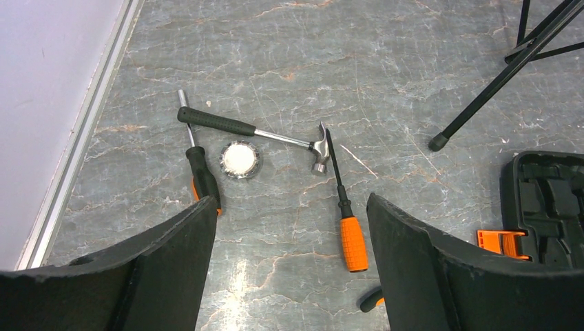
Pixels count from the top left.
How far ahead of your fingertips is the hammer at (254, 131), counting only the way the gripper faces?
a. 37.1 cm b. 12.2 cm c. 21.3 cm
c
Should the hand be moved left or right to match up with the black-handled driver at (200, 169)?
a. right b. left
b
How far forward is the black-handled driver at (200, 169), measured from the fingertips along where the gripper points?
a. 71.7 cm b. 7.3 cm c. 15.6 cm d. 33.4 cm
c
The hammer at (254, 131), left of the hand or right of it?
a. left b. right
a
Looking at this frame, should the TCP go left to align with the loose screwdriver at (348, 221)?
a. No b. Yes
a
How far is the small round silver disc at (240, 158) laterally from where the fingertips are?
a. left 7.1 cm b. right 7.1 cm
a
